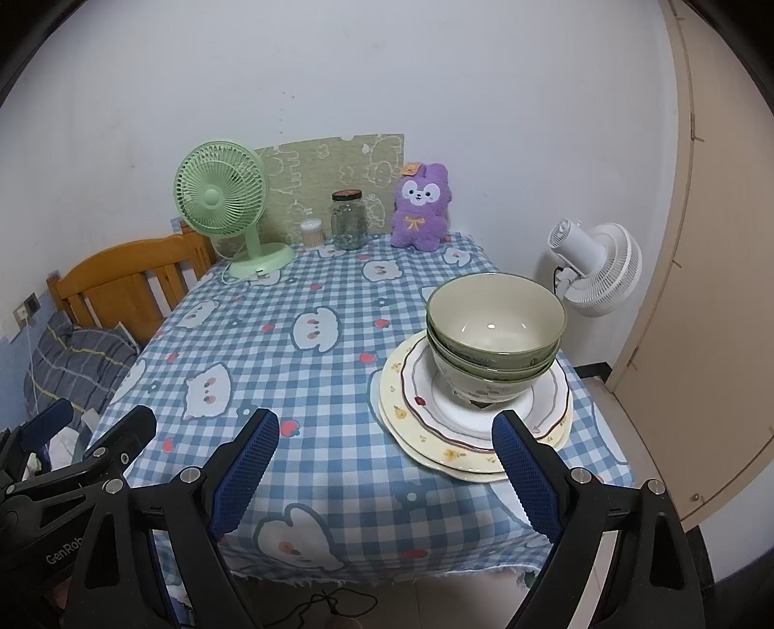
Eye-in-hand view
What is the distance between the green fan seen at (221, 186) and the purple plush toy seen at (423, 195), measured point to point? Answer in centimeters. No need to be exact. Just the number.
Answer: 43
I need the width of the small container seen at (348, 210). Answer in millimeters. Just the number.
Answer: 82
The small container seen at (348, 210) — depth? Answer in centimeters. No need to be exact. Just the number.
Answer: 64
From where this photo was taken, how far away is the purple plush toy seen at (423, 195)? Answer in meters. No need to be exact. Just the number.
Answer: 0.63
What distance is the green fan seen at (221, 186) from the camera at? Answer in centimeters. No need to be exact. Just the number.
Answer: 45
